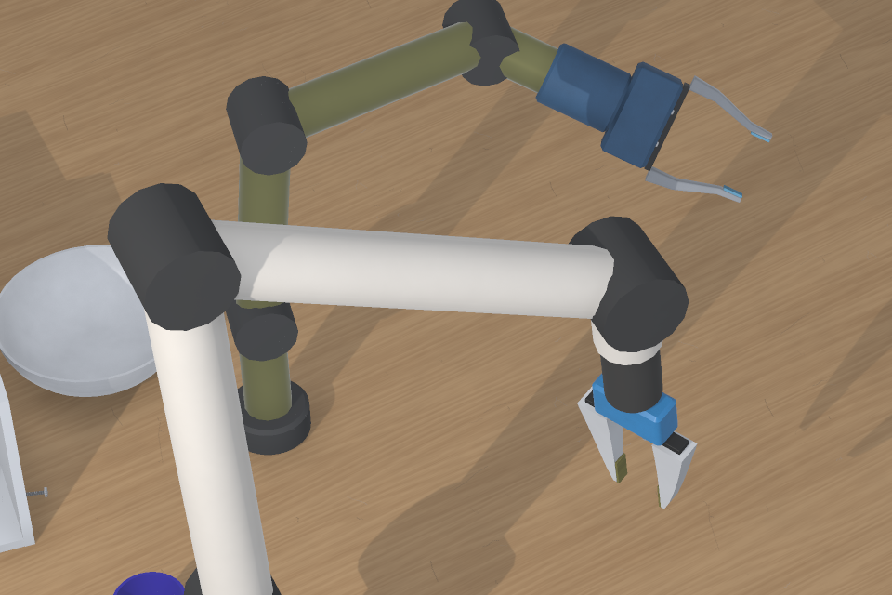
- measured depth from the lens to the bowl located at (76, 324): 3.01 metres
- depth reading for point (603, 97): 2.80 metres
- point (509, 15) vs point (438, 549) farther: point (509, 15)
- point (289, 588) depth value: 2.76 metres
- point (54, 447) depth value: 2.89 metres
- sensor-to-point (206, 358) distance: 2.23 metres
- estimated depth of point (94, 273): 3.02 metres
